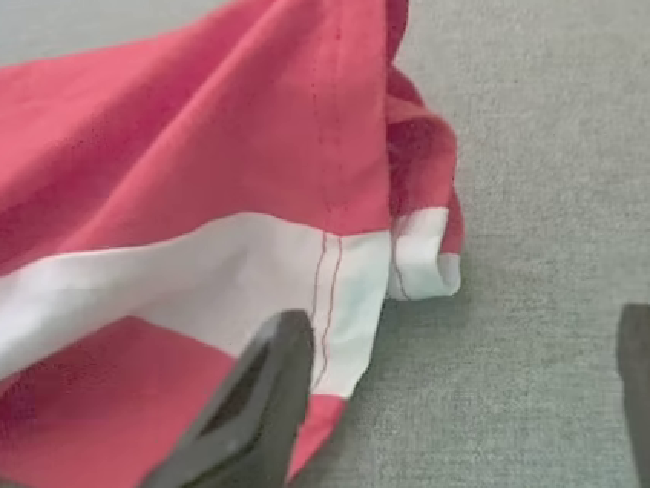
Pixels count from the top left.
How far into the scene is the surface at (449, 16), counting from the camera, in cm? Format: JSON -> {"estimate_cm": 30.6}
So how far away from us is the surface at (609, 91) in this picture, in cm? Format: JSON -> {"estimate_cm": 24.4}
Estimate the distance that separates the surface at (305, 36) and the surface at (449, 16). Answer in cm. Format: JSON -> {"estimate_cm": 14.4}
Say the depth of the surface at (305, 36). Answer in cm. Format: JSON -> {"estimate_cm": 18.0}
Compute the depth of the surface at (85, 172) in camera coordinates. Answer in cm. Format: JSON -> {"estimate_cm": 19.1}
